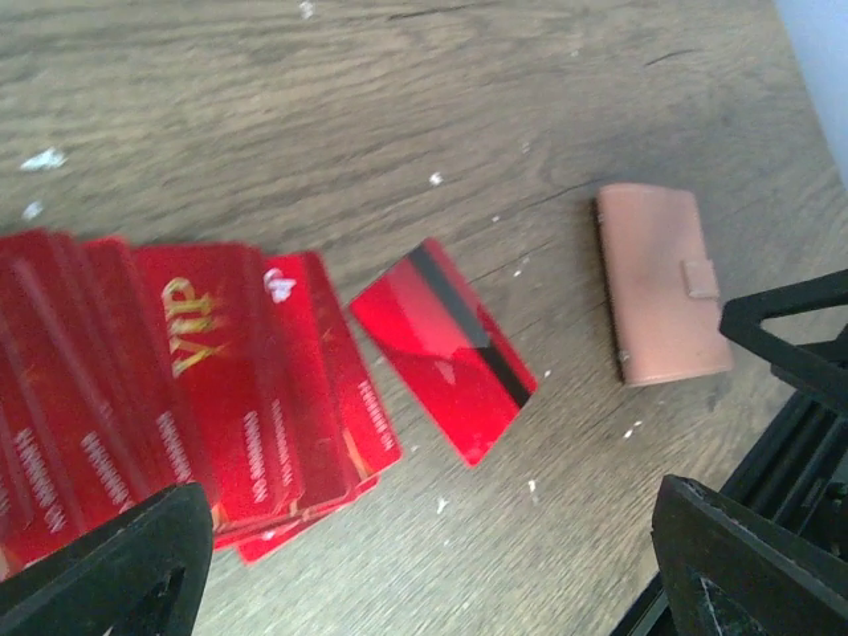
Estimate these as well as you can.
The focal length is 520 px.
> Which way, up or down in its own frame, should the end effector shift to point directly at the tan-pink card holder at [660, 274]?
down
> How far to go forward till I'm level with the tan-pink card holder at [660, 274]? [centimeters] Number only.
18.6
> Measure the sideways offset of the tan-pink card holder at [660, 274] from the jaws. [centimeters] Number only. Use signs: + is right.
12.1
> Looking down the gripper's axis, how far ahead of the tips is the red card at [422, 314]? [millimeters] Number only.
125
